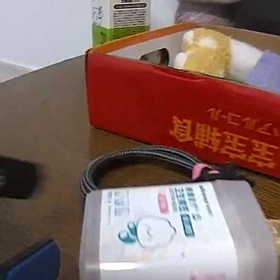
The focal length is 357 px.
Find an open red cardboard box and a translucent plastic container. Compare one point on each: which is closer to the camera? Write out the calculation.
Open red cardboard box: pixel (271, 130), depth: about 24.3 cm
Translucent plastic container: pixel (176, 245), depth: about 14.5 cm
Comparison: 14.5 < 24.3
Closer to the camera: translucent plastic container
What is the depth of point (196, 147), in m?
0.283
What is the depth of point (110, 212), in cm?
16.2
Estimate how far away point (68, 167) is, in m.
0.267
